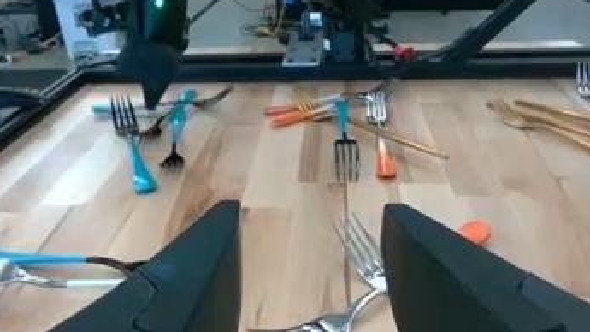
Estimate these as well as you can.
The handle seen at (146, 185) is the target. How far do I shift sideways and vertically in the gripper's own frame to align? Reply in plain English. The gripper should go 4.5 in left and 6.3 in down.
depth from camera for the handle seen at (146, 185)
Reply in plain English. Estimated at 19.3 in.
